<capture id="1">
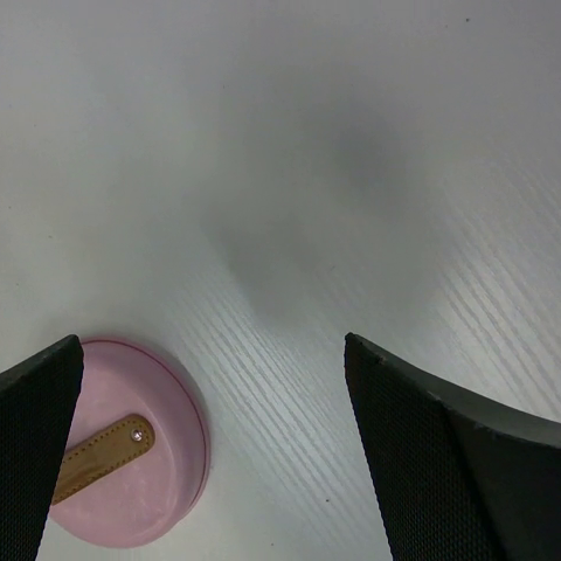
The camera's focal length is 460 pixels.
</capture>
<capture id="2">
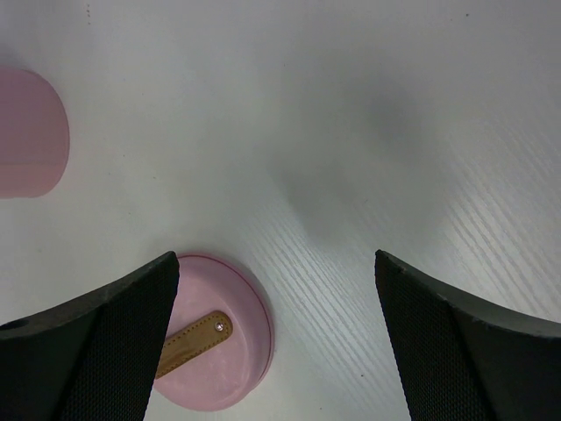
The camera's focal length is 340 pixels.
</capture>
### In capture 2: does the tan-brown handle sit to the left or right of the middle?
left

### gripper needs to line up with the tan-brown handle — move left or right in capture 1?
left

